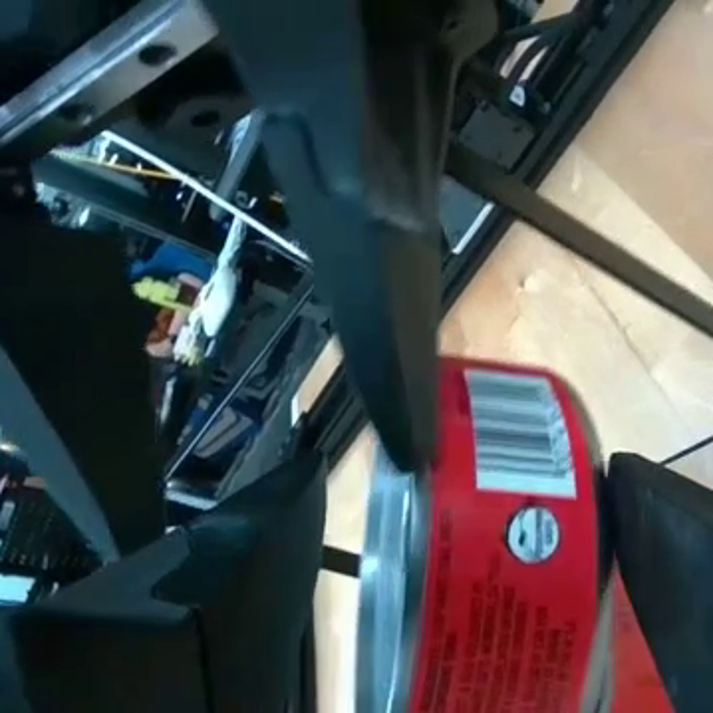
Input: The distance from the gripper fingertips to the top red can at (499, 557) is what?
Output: approx 20 millimeters
